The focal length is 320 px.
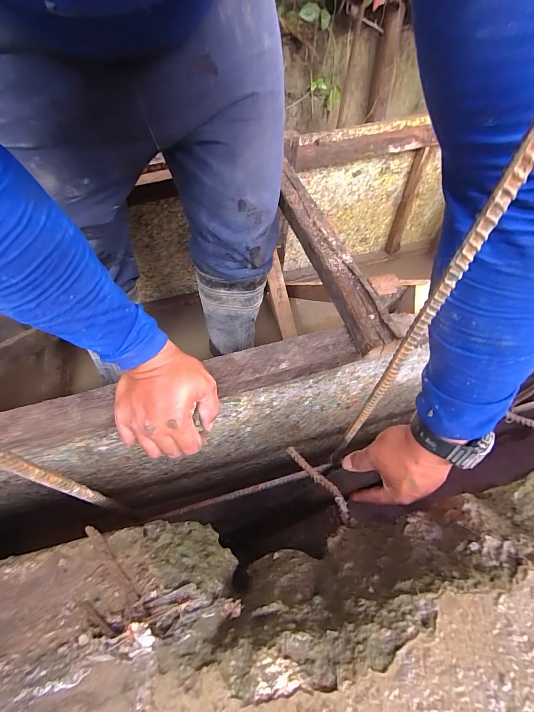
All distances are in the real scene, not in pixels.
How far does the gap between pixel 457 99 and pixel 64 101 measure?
444mm

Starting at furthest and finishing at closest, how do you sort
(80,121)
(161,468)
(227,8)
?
1. (161,468)
2. (80,121)
3. (227,8)

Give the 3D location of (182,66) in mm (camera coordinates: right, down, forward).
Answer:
(-102, -348, 384)

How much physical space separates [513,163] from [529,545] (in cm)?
29.6

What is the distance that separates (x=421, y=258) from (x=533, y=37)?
1.11m

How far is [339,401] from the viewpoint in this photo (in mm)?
549

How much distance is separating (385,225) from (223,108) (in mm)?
779

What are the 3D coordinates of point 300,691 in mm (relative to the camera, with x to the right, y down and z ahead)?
(22, 221, 210)

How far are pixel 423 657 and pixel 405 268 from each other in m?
1.12

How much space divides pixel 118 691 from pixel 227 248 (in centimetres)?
55.4

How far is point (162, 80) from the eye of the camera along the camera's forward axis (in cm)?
38.6

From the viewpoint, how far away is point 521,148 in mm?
125

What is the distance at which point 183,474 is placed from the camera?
24.25 inches

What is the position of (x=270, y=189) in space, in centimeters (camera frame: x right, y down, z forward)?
(0.5, -27.1, 52.1)

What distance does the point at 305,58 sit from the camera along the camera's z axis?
2.479 ft

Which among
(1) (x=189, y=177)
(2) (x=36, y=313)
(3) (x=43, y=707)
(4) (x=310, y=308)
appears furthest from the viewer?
(4) (x=310, y=308)

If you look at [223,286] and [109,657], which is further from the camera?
[223,286]

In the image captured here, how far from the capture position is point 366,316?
41.2 cm

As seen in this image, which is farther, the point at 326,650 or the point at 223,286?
the point at 223,286

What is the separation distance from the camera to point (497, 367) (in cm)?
26.1

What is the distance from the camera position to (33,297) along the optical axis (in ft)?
0.90

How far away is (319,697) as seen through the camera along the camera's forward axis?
0.21 m

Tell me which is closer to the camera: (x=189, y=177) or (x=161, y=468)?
(x=189, y=177)
